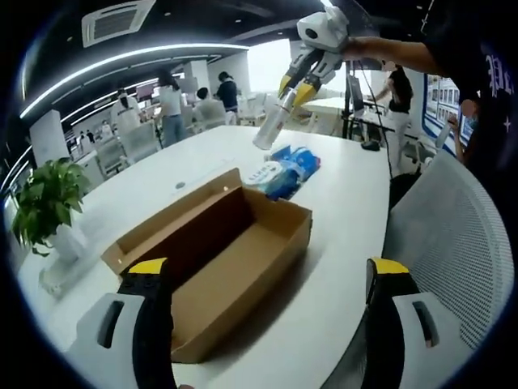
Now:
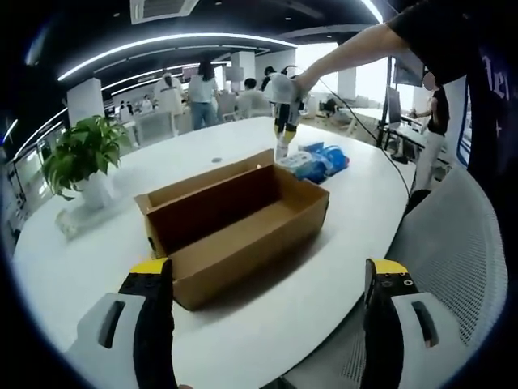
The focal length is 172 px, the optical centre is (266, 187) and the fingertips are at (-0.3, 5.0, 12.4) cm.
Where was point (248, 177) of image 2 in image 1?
[217, 206]
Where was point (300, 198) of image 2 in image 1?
[279, 219]
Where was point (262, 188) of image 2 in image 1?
[234, 214]
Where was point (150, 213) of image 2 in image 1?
[122, 271]
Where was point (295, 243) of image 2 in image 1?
[285, 272]
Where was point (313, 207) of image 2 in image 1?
[298, 232]
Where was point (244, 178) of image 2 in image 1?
[214, 208]
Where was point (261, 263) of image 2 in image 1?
[254, 305]
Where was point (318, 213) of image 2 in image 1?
[303, 235]
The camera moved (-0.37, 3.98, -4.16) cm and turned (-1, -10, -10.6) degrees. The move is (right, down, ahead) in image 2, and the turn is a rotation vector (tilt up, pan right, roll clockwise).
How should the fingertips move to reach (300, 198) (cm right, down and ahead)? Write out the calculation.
Match in image 1: (279, 219)
Lens distortion: small
With the camera's turn undone = (279, 219) rotated by (1, 10, 10.6) degrees = (304, 221)
Disparity in y = 221 − 198 = 23 px
Pixels from centre = 221 − 187 = 34 px
Depth = (focal length × move down − pixels from centre × move ahead) ÷ disparity = (172 × 3.98 − 34 × (-4.16)) ÷ 23 = (684.56 − (-141.44)) ÷ 23 = 826 ÷ 23 = 35.9 cm
Right of the camera ≈ 7.3 cm
Down from the camera ≈ 2.2 cm
From the fingertips = (right, down, depth) − fingertips = (7.3, 2.2, 35.9) − (-0.3, 5.0, 12.4) = (7.6, -2.8, 23.5) cm
Between the fingers? no
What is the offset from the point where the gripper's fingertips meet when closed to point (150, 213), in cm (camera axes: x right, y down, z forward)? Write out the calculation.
Match in image 1: (122, 271)
Lens distortion: too large to triangulate
Estimated depth ≈ 24.2 cm
Right of the camera ≈ -19.8 cm
Down from the camera ≈ 4.4 cm
From the fingertips = (right, down, depth) − fingertips = (-19.8, 4.4, 24.2) − (-0.3, 5.0, 12.4) = (-19.5, -0.6, 11.8) cm
Between the fingers? no
